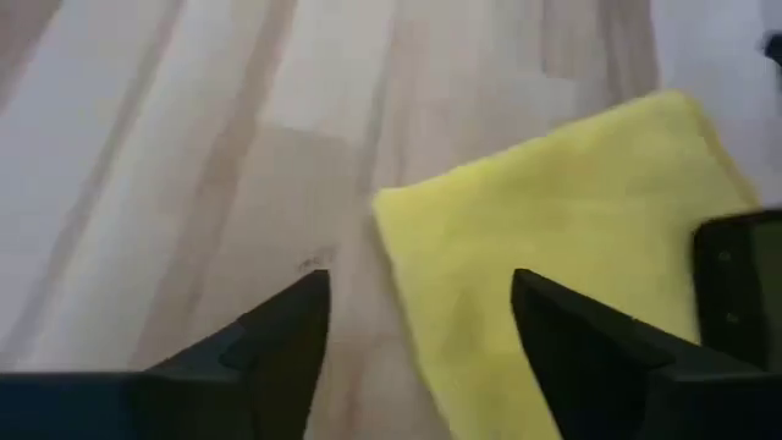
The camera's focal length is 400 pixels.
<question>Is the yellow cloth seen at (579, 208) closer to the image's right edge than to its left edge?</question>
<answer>yes</answer>
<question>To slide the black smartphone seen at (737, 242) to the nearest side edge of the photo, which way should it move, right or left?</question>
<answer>right</answer>
